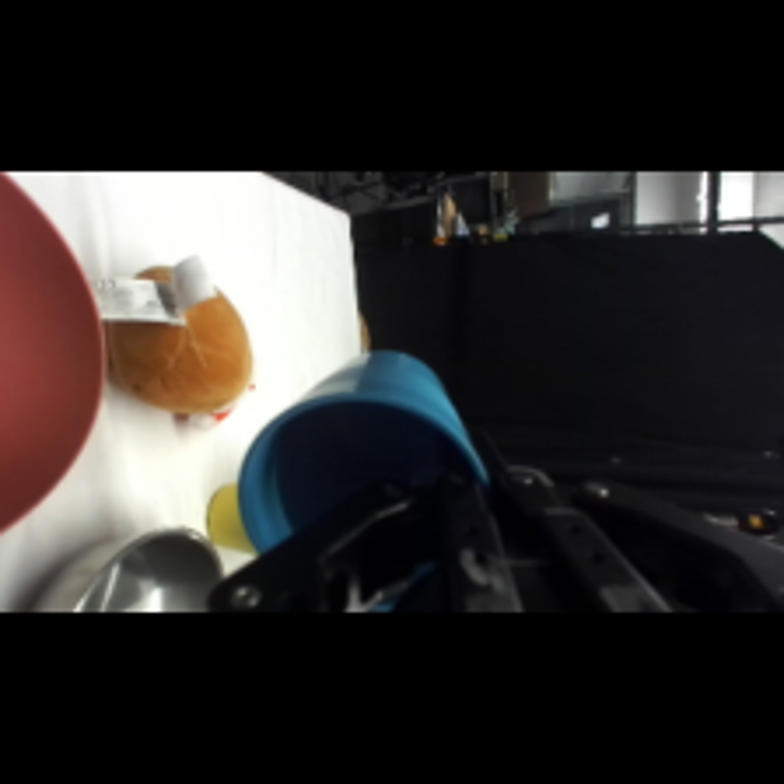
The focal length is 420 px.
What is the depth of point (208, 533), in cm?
37.7
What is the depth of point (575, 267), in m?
1.11
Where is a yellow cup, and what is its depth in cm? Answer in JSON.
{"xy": [225, 519], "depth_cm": 38.1}
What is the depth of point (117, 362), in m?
0.27
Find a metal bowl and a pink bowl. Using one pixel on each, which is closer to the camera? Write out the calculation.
Metal bowl: pixel (173, 568), depth ≈ 31.8 cm
Pink bowl: pixel (50, 323), depth ≈ 20.9 cm
Comparison: 20.9 < 31.8
Answer: pink bowl
